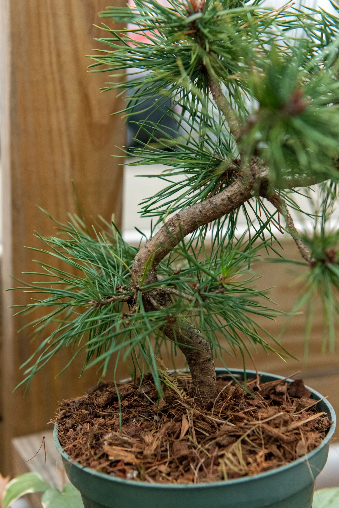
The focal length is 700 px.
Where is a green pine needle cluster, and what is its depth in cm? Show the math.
Pixel: (138, 329)
Edge pixels: (18, 307), (269, 299)
Apparent size = √((269 - 18)² + (307 - 299)²) = 251 px
Real size ≈ 14.0 cm
Depth = focal length × real size / apparent size = 700 × 14.0 / 251 = 39.0 cm
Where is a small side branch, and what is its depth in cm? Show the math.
Pixel: (224, 107)
Edge pixels: (207, 69), (239, 138)
Apparent size = √((239 - 207)² + (138 - 69)²) = 76 px
Real size ≈ 3.9 cm
Depth = focal length × real size / apparent size = 700 × 3.9 / 76 = 35.9 cm
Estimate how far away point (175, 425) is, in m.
0.371
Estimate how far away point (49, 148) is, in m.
0.547
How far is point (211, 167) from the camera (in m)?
0.398
